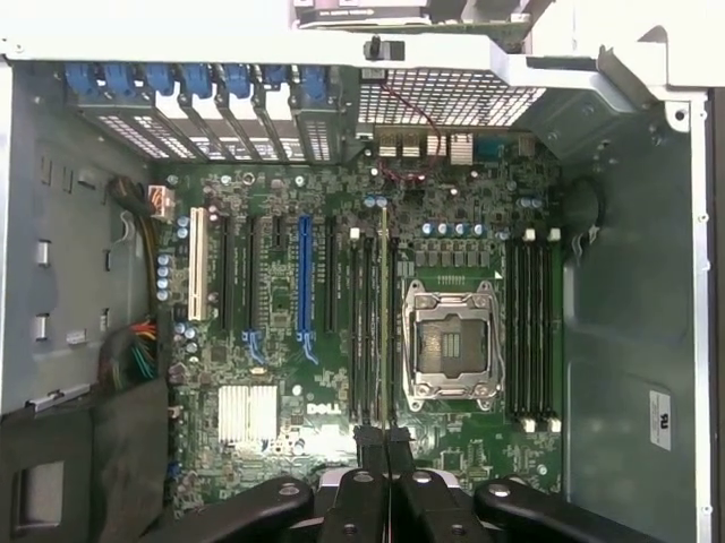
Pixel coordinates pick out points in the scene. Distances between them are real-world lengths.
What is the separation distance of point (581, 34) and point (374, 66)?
280mm

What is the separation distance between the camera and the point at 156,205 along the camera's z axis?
324 millimetres

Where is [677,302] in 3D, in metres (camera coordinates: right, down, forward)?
(0.166, 0.014, 0.231)

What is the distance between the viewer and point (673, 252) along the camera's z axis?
23.1cm

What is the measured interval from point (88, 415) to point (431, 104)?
0.269m

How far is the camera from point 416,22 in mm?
300

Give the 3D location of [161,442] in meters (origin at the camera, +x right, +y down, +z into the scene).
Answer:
(-0.141, 0.117, 0.312)

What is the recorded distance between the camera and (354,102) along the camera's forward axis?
0.285 metres

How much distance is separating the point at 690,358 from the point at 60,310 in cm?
32.9

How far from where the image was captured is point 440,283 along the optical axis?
35.6 cm

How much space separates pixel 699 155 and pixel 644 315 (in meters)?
0.095

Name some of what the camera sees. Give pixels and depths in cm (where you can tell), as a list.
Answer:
- CPU socket (453,338): 35.3 cm
- ram (385,329)
- bare case wall (634,338): 27.1 cm

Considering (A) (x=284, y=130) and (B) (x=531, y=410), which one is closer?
(A) (x=284, y=130)

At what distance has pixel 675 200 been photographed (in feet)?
0.746

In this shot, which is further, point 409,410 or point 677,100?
point 409,410

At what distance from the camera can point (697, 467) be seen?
21.0 cm

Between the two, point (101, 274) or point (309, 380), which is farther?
point (309, 380)

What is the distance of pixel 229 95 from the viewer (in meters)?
0.247
